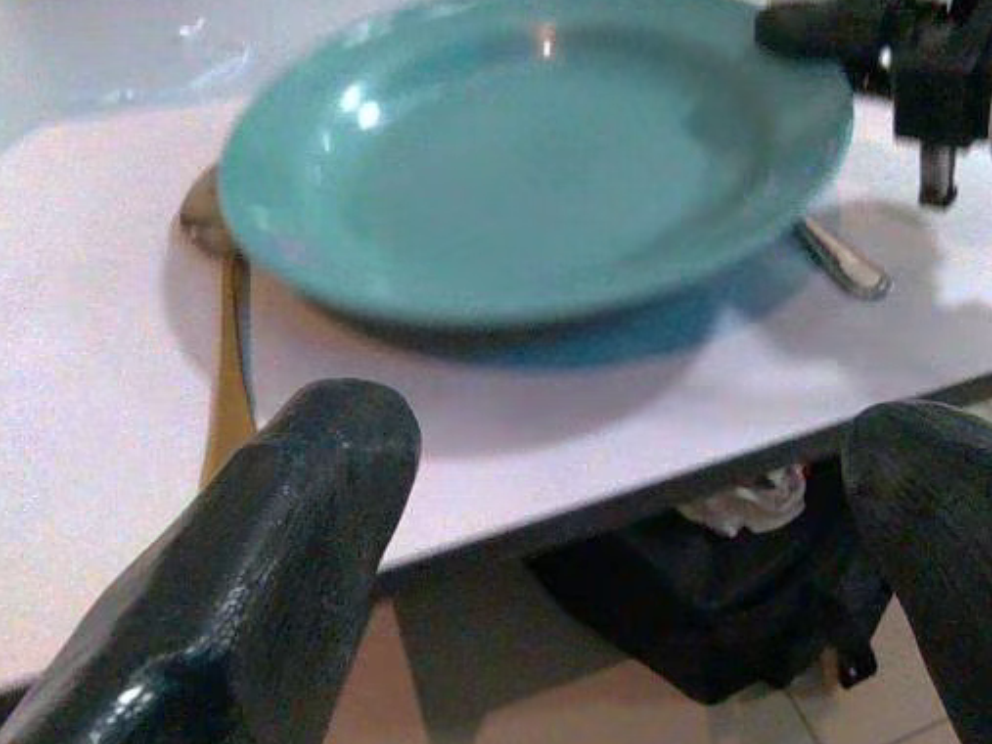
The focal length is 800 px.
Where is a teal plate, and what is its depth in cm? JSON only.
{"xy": [501, 157], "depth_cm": 32.2}
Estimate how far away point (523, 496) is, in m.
0.22
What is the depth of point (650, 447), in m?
0.23
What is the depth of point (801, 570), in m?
0.81
